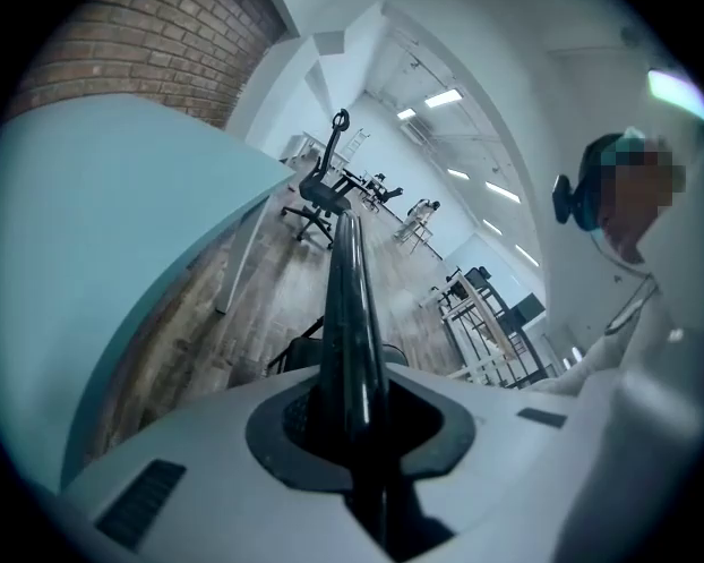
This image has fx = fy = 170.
* **camera range to the office chair at pixel 322,201:** 1.47 meters
* **the point at 324,259 or the point at 237,241 nearer camera:** the point at 237,241
* **the point at 205,303 distance to camera:** 0.73 meters
* **farther item, the point at 501,343 vs the point at 224,359:** the point at 501,343
* **distance to the point at 460,296 minus distance to the point at 295,236:** 1.41 meters
* **Euclidean distance the office chair at pixel 322,201 to the point at 295,236:** 0.42 meters
* **distance the point at 460,296 to the point at 324,259:** 2.79 meters
